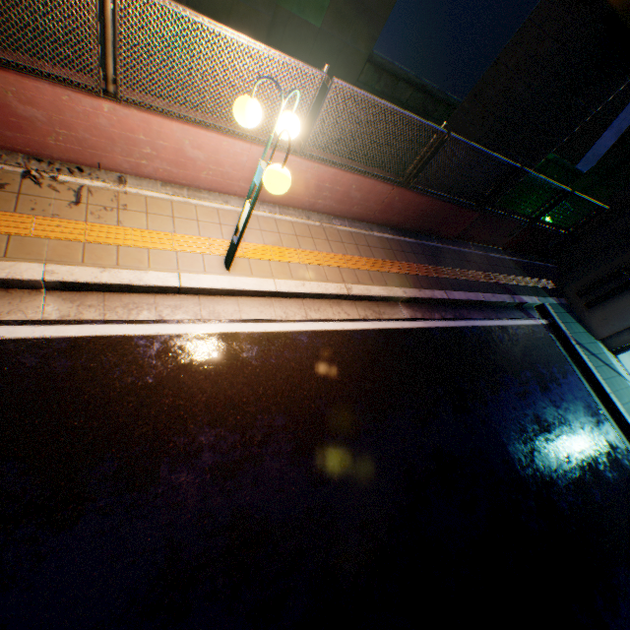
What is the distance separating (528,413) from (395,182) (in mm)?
5370

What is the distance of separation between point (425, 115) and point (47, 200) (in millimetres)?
22273

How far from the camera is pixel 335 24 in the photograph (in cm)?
1477

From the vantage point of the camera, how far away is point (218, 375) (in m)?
3.93

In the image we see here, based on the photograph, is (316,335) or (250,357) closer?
(250,357)

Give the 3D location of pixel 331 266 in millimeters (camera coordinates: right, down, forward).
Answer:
(295, -886, 5730)

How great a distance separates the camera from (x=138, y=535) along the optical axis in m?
2.82

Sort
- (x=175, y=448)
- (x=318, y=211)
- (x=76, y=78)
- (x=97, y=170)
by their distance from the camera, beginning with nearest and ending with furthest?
(x=175, y=448) < (x=76, y=78) < (x=97, y=170) < (x=318, y=211)

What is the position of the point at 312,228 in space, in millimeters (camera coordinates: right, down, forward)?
(-48, -1664, 6086)

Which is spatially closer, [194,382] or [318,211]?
[194,382]

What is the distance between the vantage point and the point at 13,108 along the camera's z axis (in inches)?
143

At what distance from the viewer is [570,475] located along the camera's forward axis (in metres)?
5.94

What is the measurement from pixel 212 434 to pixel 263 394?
31.0 inches

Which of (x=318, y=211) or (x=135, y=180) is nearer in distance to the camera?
(x=135, y=180)

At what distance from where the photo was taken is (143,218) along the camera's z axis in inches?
174

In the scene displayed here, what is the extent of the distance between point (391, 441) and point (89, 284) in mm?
4402

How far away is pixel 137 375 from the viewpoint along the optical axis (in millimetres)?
3512

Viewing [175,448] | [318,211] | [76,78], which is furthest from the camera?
[318,211]

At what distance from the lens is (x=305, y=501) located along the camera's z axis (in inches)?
142

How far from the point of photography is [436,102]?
19.5 metres

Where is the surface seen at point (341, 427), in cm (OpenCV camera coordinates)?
(36, 154, 431)

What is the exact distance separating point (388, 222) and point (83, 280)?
19.4 feet

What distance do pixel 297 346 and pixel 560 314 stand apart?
350 inches
